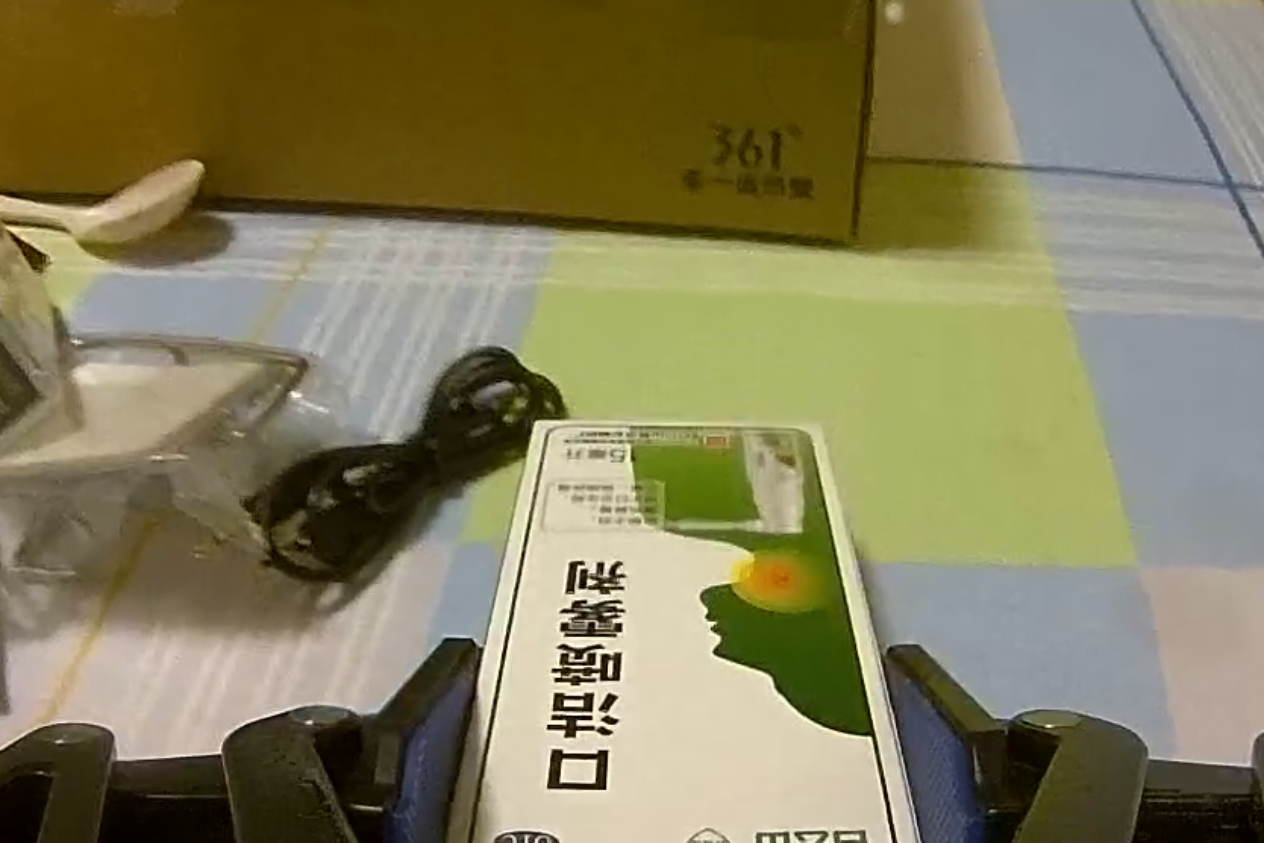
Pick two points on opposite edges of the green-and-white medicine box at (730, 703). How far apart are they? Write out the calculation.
Actual size ≈ 4.7 cm
Endpoints: (477, 700), (890, 705)
Size in the image = √((890 - 477)² + (705 - 700)²) = 413 px
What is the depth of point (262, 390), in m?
0.23
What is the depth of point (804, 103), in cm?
29.8
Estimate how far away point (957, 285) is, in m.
0.31
